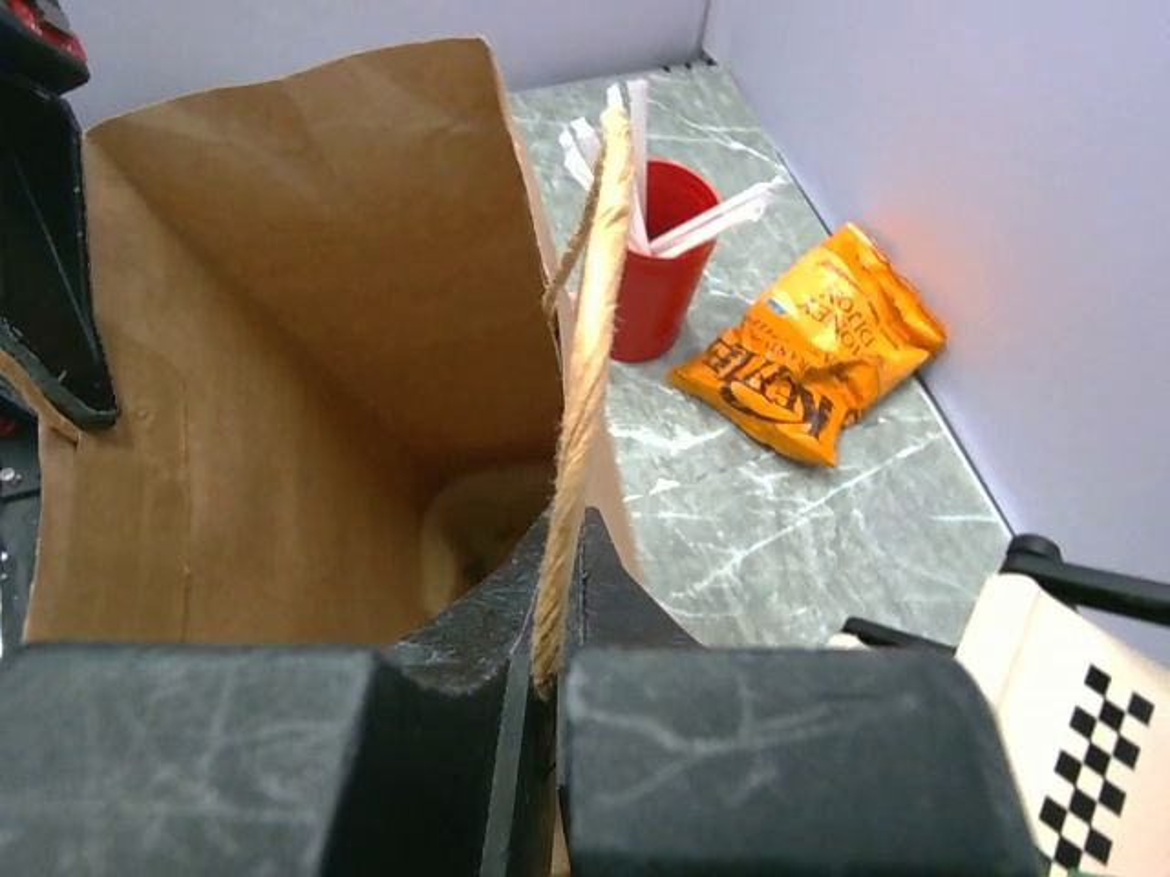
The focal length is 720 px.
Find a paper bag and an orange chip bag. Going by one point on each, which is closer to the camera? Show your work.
Paper bag: at (322, 251), depth ~ 25.7 cm
Orange chip bag: at (838, 329), depth ~ 69.8 cm
Comparison: 25.7 < 69.8
Closer to the camera: paper bag
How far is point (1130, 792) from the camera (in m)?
0.345
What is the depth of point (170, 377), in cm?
21.6
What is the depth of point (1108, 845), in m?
0.334
